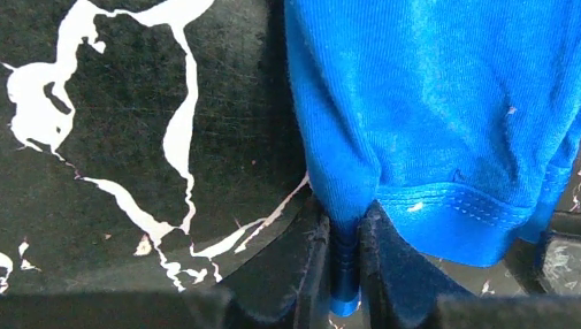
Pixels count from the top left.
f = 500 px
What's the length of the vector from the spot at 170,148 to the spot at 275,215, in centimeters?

Looks like 4.2 cm.

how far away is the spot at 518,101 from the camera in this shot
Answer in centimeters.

Maybe 12.7 cm.

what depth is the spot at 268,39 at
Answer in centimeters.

It's about 10.9 cm away.

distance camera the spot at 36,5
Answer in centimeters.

Estimated at 9.0 cm.

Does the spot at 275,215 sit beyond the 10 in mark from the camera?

no

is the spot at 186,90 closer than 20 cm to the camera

yes

